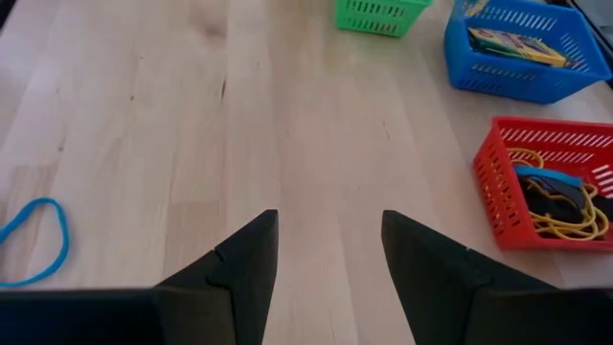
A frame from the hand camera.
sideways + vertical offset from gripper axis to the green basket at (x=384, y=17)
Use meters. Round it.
Shift 0.08 m right and 0.10 m up.
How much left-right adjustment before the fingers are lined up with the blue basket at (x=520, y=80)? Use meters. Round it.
Around 0.22 m right.
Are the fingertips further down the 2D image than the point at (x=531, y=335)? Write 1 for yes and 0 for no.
0.
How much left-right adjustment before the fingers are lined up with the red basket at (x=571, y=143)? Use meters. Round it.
Around 0.24 m right.
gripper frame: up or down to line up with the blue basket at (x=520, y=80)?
The gripper should go up.
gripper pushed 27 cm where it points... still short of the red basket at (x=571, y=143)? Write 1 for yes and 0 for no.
0
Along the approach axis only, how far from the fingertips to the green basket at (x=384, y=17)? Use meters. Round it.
0.31 m from the fingertips.
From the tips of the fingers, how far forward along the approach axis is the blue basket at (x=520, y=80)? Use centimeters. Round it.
25 cm or so.
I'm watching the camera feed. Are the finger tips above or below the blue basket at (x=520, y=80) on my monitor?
In the picture, the finger tips are below the blue basket at (x=520, y=80).
